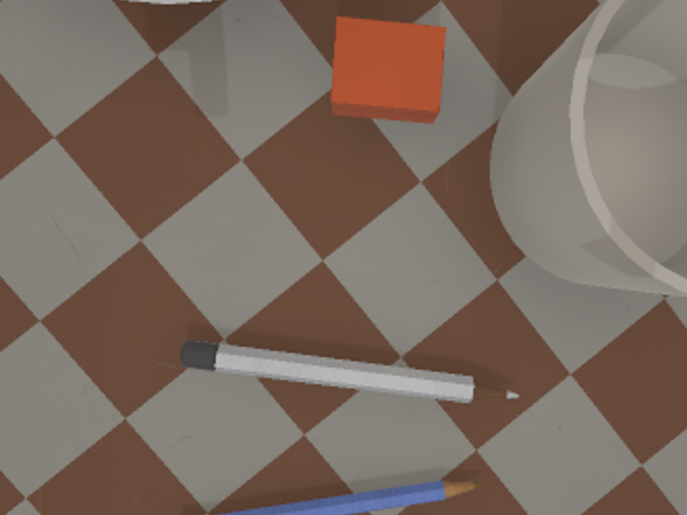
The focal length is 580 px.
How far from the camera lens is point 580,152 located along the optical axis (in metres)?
0.124

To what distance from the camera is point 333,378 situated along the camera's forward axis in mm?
195

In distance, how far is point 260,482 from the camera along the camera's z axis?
20.5 cm

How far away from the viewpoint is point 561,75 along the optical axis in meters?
0.135

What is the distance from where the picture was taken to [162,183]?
8.11 inches

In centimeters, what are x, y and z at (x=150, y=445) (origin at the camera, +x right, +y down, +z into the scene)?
(-6.6, 6.6, 20.6)

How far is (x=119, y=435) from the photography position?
0.678ft

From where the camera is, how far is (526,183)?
0.531 feet

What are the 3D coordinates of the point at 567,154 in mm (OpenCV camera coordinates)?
(51, -23, 128)

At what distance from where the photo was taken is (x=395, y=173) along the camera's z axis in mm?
203
